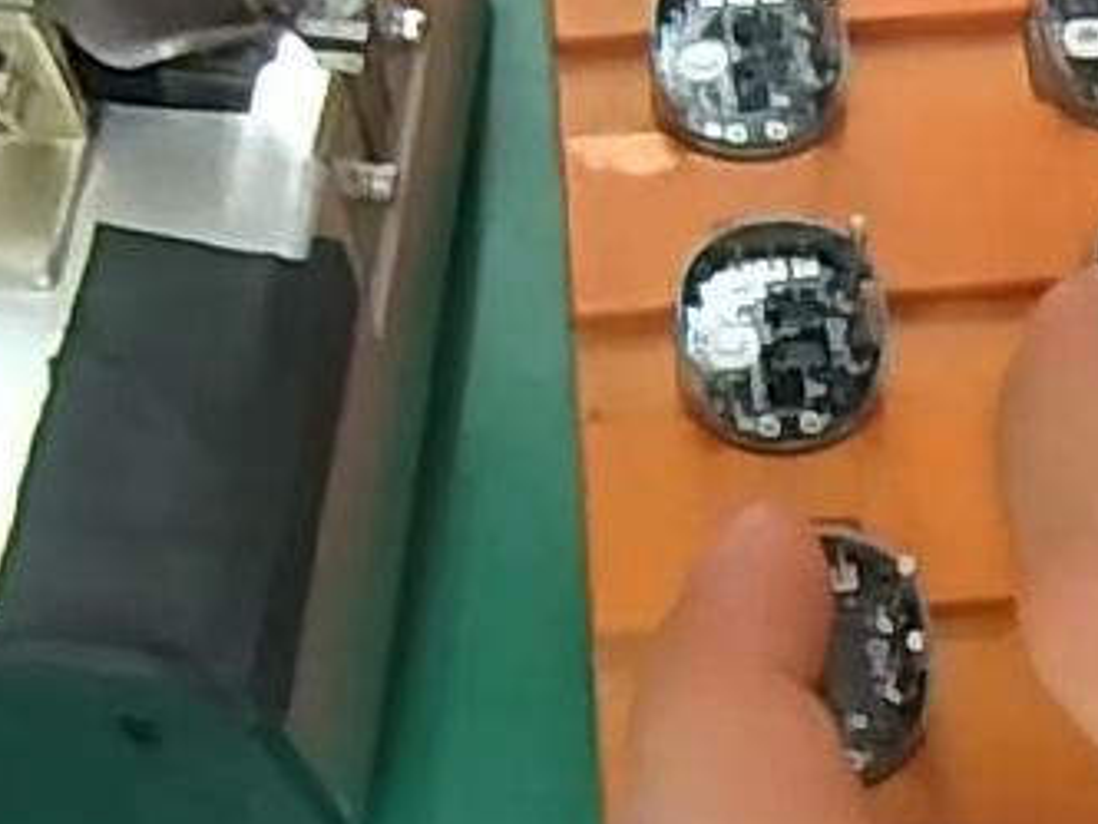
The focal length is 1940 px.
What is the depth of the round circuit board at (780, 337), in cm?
23.5
